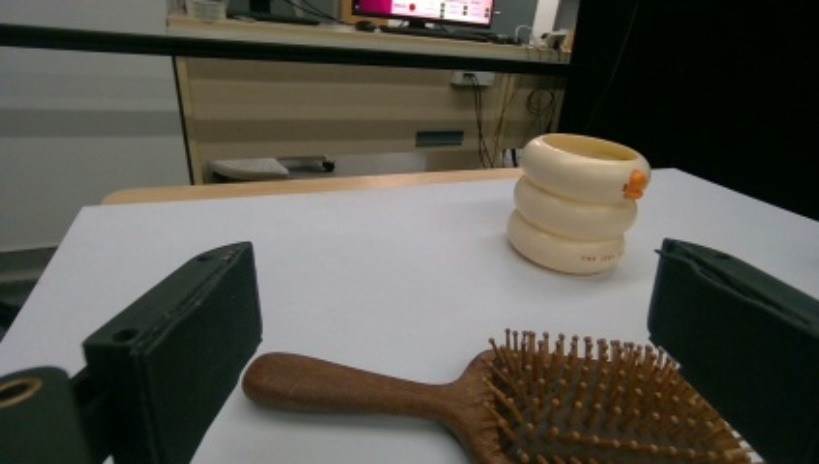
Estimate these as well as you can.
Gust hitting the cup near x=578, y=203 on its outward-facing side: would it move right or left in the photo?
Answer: Left.
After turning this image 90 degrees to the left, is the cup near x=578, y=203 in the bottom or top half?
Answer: Top.
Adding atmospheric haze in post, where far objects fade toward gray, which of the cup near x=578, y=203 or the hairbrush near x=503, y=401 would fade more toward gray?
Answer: The cup.
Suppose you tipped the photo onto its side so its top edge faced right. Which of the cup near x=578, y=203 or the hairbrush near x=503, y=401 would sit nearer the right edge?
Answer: The cup.
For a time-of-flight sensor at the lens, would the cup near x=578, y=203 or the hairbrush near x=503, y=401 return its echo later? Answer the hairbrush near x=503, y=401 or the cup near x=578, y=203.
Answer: The cup.
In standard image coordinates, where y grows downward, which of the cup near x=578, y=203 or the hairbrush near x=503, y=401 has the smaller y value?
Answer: The cup.
